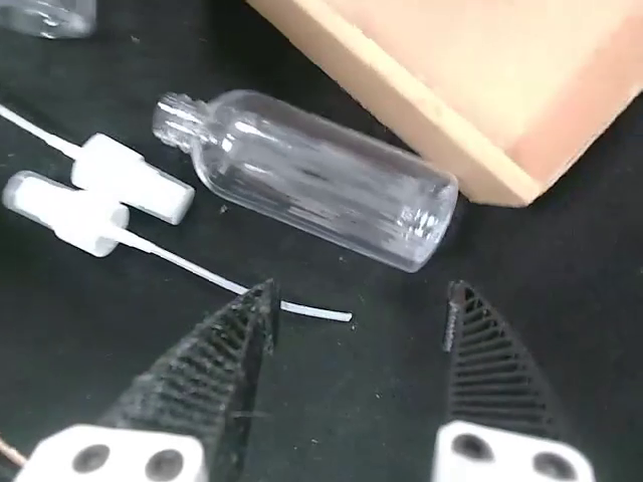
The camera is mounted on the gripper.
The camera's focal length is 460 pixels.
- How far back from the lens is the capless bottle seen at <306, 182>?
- 161 millimetres
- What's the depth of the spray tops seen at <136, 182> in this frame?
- 175 millimetres
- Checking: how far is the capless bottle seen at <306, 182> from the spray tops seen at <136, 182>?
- 67 millimetres
